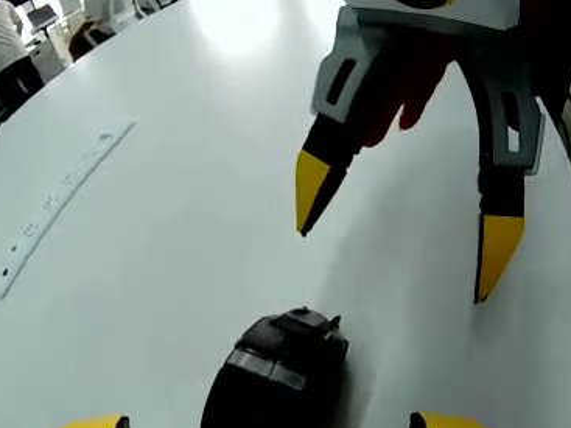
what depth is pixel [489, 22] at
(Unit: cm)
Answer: 9.1 cm.
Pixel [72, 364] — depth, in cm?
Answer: 20.4 cm, roughly.
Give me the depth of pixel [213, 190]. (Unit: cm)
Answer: I'd estimate 29.8 cm.
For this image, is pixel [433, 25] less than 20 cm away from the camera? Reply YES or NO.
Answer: YES
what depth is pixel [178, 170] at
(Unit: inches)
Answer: Somewhere near 13.0 in.
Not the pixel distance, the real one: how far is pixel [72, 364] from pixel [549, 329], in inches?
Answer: Straight line: 14.3 in.
